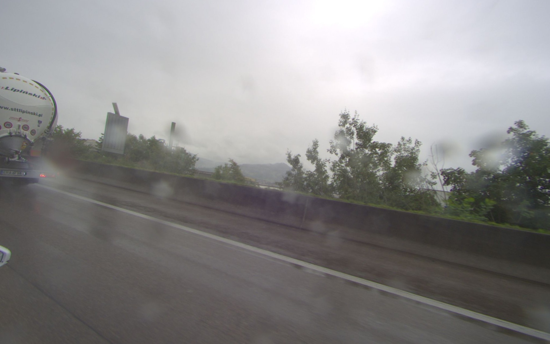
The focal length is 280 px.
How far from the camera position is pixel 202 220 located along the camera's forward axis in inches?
340

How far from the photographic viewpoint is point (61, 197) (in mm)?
9491

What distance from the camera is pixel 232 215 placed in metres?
11.0

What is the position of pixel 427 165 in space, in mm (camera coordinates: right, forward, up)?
(8392, 15679, 770)

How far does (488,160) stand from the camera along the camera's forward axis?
1438cm

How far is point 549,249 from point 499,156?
10.3 metres

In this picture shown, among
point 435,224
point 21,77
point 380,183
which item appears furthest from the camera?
point 380,183

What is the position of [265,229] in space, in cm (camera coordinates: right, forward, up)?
(-32, 868, -148)

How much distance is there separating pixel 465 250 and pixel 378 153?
12.0 m

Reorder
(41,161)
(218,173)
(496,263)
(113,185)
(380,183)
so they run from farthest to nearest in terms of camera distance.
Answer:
1. (218,173)
2. (380,183)
3. (113,185)
4. (41,161)
5. (496,263)

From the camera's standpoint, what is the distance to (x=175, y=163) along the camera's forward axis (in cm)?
2347

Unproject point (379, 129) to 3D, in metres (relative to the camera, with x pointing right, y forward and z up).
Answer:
(5.56, 15.24, 2.62)

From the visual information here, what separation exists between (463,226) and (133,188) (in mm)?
14600

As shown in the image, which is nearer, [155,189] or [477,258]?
[477,258]

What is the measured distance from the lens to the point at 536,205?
1496cm

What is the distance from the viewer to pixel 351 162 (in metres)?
16.8

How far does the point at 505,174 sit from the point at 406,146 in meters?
5.16

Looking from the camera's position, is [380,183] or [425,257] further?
[380,183]

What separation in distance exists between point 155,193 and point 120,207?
5147 millimetres

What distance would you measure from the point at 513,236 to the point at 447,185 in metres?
10.9

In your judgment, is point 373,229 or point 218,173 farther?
point 218,173

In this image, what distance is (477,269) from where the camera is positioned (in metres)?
7.10

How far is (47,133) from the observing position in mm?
8936
